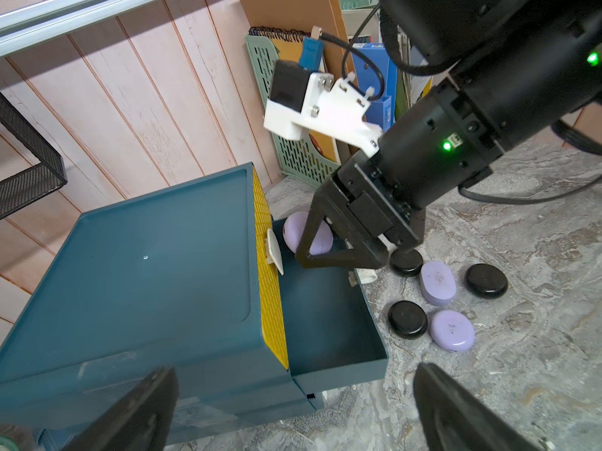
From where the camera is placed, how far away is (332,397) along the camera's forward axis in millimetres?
310

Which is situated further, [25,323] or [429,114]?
[25,323]

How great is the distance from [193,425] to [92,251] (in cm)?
19.4

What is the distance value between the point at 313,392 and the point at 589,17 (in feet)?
0.936

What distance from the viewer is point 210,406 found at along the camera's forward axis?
0.707ft

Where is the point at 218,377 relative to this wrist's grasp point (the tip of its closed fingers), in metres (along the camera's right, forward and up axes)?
(-0.055, 0.079, -0.047)

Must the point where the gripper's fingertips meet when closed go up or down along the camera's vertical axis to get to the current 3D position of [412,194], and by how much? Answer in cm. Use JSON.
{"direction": "up", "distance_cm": 6.9}

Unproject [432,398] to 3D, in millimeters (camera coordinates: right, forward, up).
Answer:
(43, 82, -53)

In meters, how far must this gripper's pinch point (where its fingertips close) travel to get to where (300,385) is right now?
0.150

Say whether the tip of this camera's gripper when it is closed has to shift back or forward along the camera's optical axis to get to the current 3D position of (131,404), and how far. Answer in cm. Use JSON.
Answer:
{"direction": "back", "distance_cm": 2.6}

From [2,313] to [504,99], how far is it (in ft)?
2.194

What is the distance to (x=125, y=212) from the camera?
262mm

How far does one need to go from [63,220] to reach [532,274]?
2.351ft

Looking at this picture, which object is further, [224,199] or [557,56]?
[224,199]

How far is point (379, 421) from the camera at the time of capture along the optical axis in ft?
0.939

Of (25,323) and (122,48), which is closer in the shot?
(25,323)

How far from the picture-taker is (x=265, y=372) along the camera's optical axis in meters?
0.180

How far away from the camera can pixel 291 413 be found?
28.1cm

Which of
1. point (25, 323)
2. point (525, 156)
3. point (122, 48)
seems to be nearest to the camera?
point (25, 323)

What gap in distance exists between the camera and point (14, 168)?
1.141ft

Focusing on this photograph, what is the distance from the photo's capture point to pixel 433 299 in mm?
347

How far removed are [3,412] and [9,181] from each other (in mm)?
273

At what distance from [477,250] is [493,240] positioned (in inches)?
1.31

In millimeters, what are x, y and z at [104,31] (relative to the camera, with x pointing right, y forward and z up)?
(-280, 358, 258)

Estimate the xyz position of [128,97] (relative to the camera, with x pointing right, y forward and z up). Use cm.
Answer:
(-27.9, 40.4, 19.3)

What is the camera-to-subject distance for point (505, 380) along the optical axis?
0.288 meters

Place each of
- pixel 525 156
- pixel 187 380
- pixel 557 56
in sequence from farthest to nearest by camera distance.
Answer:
pixel 525 156 → pixel 187 380 → pixel 557 56
